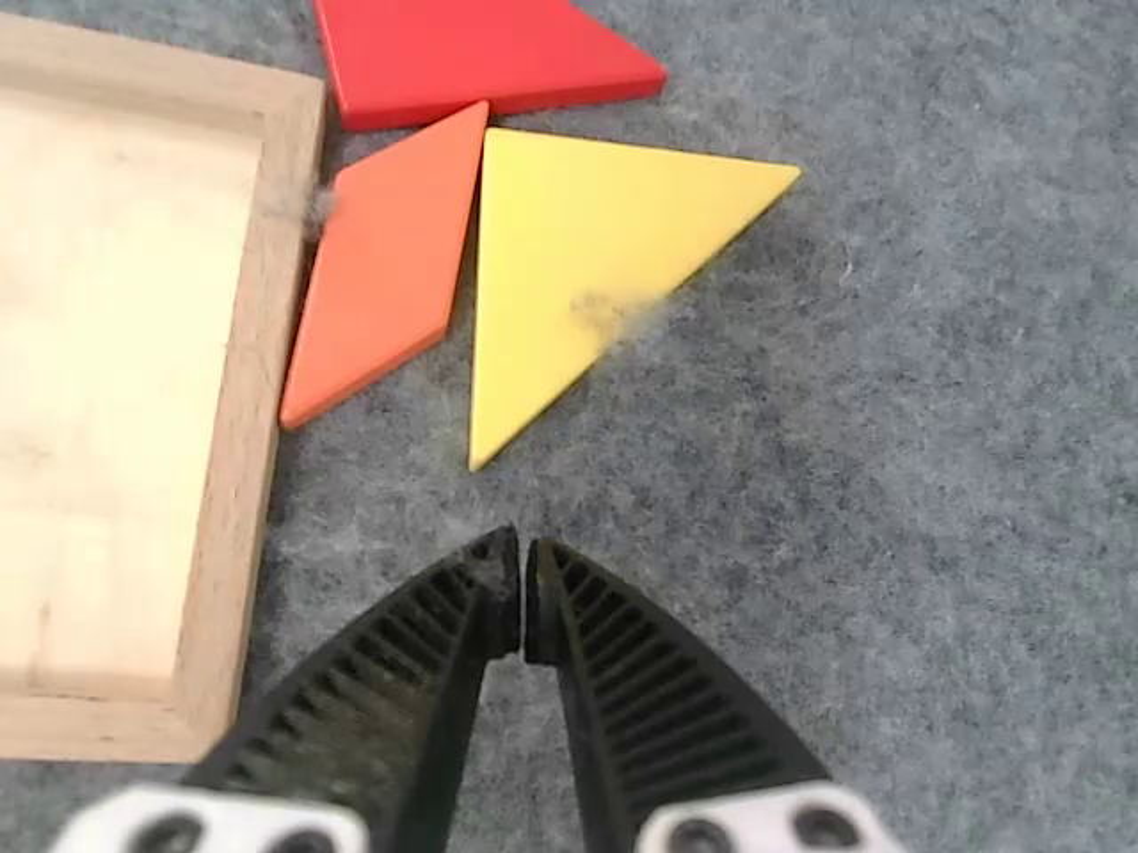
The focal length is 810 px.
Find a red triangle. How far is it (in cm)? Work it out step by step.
Pixel: (472, 54)
Endpoints: (328, 65), (660, 65)
Span in pixels = 660 − 328 = 332 px
Actual span ≈ 6.8 cm
Depth = focal length × actual span / span in pixels = 810 × 6.8 / 332 = 16.6 cm
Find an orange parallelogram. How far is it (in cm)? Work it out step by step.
Pixel: (388, 258)
Endpoints: (317, 251), (456, 284)
Span in pixels = √((456 − 317)² + (284 − 251)²) = 143 px
Actual span ≈ 2.5 cm
Depth = focal length × actual span / span in pixels = 810 × 2.5 / 143 = 14.2 cm
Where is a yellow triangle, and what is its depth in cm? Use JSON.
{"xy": [569, 249], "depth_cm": 15.7}
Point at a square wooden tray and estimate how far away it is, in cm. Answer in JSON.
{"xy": [107, 356], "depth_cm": 13.8}
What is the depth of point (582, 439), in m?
0.159
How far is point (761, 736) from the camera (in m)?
0.087
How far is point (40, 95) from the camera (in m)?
0.140
